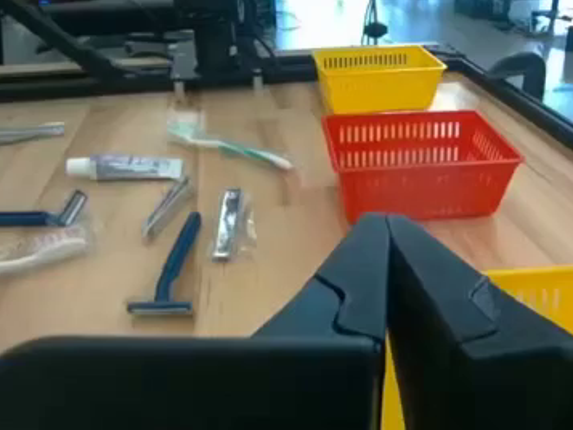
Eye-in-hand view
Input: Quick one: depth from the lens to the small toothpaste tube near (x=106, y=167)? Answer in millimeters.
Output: 478 millimeters
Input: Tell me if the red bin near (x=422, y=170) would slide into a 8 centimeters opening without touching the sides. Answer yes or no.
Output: no
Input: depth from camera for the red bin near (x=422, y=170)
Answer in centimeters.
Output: 41.0 centimeters
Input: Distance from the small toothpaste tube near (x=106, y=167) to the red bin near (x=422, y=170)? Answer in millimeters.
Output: 288 millimeters
